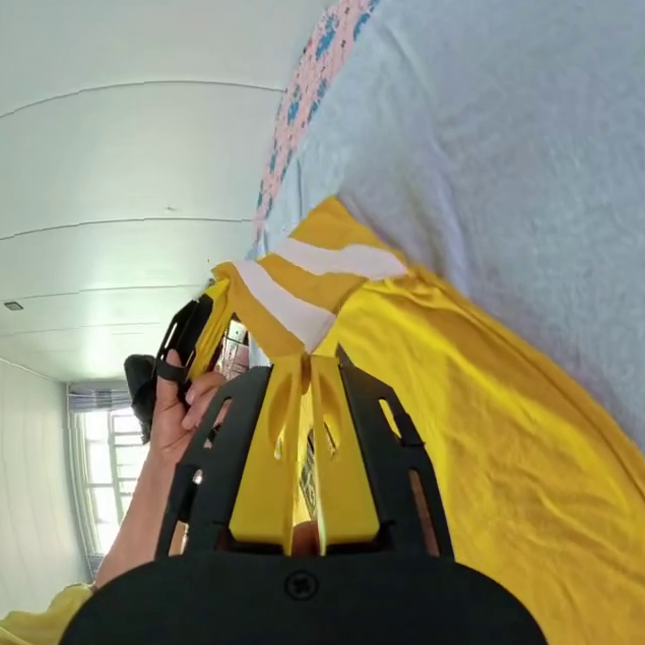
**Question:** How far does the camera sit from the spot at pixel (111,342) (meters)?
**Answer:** 2.096m

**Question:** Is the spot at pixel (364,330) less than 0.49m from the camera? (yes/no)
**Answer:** yes

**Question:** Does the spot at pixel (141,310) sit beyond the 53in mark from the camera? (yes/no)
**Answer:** yes

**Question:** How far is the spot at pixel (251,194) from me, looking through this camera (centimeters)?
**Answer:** 102.0cm

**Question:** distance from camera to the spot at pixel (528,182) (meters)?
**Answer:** 0.125m

